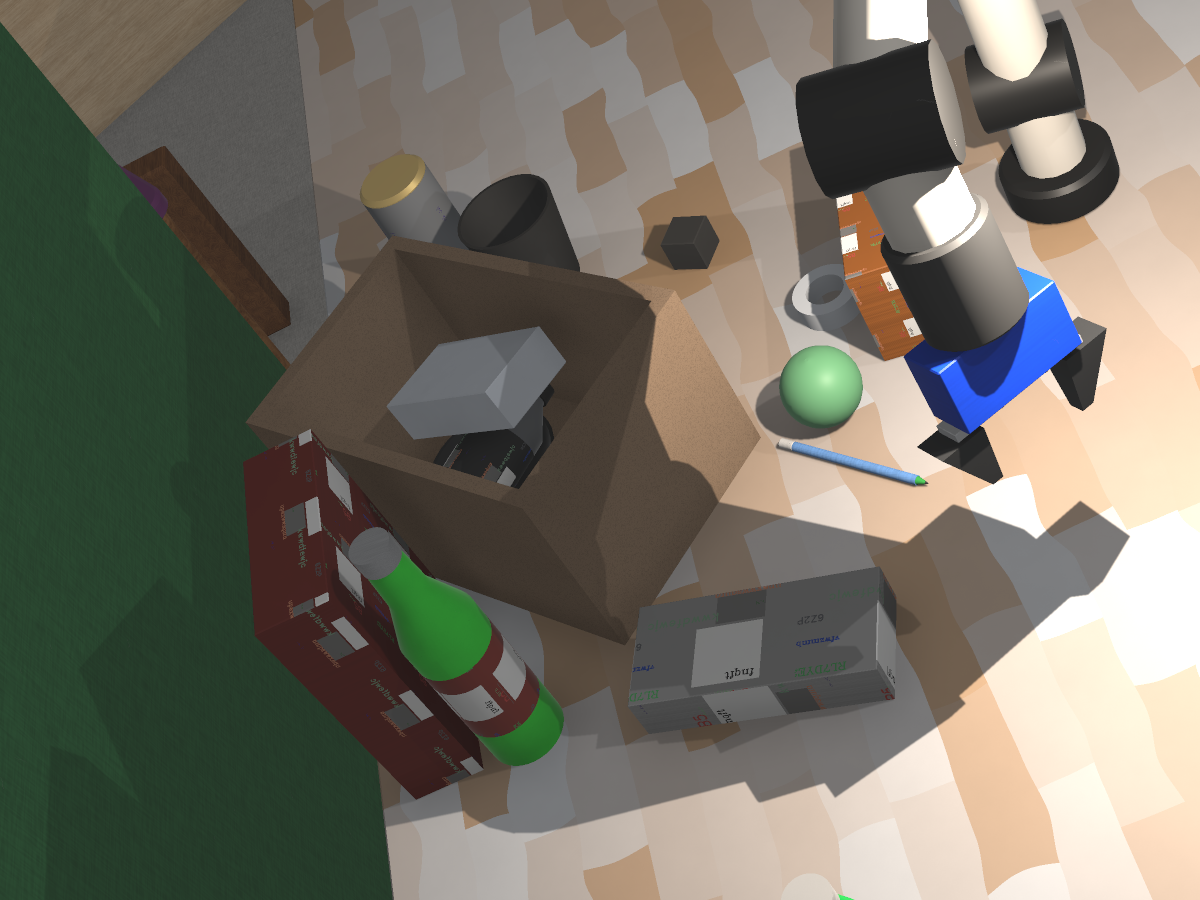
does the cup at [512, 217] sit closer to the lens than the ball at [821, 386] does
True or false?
False
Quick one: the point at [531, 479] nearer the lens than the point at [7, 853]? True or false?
True
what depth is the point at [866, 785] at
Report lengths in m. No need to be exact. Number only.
1.2
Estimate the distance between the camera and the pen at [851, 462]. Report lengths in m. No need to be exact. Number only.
1.4
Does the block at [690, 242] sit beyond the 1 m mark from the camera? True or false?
True
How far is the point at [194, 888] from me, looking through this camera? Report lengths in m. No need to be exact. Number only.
1.8
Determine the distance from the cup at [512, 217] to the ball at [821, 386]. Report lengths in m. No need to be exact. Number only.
0.4
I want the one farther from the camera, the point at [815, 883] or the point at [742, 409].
point at [742, 409]
